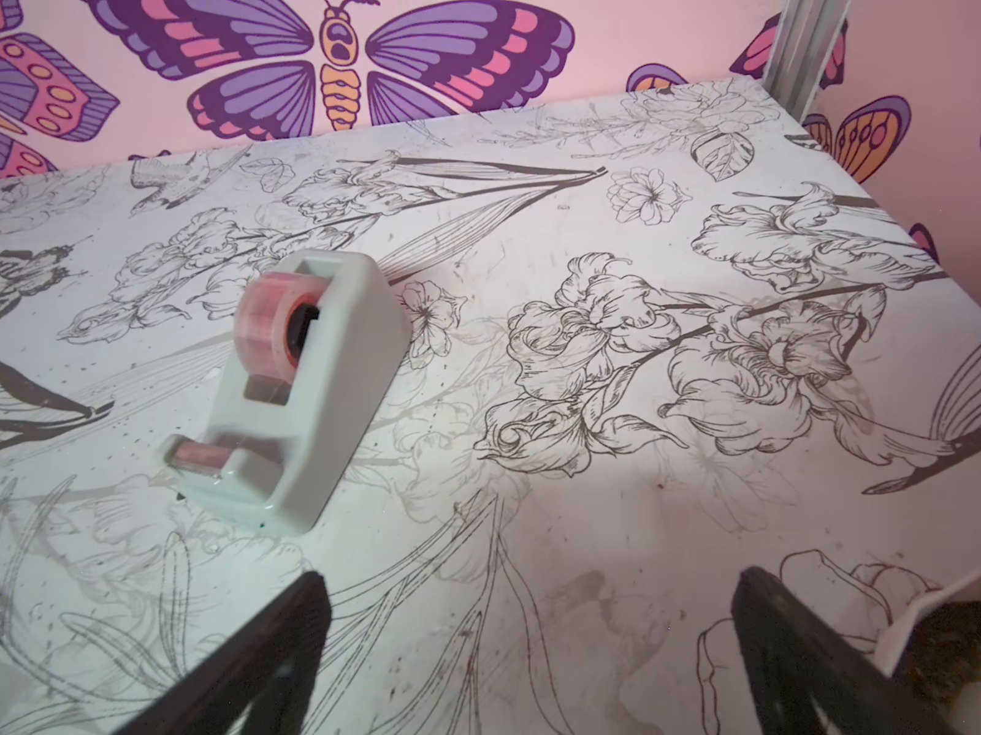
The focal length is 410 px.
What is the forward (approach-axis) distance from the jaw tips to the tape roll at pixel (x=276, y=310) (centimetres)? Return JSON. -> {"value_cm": 8.9}
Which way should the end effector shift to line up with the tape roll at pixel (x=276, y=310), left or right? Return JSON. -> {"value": "left"}
